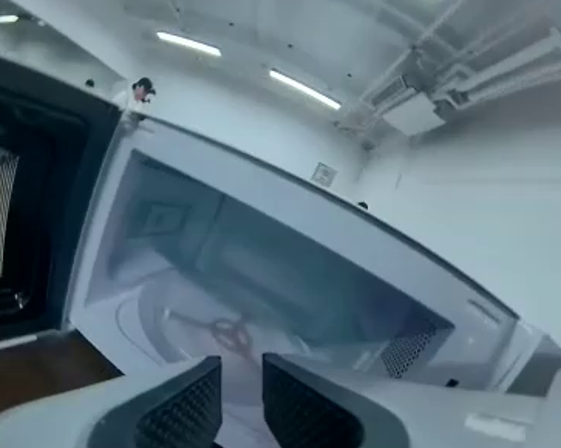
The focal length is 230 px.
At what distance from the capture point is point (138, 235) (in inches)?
10.12

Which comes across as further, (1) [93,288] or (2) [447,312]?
(1) [93,288]

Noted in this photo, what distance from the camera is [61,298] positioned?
0.152 m

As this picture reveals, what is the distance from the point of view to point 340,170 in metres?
5.613

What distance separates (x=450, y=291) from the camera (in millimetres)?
135

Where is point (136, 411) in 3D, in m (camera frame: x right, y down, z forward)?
(-0.037, 0.052, 0.044)

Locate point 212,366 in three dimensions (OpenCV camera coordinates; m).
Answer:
(-0.027, 0.061, 0.085)

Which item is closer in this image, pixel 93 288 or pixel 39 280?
pixel 39 280

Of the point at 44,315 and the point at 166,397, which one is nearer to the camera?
the point at 166,397

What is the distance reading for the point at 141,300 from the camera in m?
0.242

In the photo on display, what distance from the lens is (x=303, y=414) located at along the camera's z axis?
67 mm

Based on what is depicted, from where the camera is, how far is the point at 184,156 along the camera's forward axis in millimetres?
159

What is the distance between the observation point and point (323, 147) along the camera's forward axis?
541.5cm

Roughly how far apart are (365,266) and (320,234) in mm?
35

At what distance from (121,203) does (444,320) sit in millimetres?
267

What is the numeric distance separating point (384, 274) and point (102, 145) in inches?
8.89

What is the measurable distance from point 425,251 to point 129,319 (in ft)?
0.911
